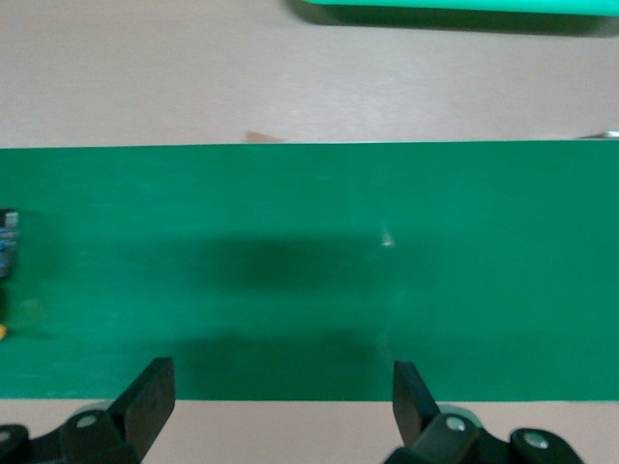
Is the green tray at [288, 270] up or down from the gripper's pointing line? up
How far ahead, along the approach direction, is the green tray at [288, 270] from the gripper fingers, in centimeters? 4.9 cm
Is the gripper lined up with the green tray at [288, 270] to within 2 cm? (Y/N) N
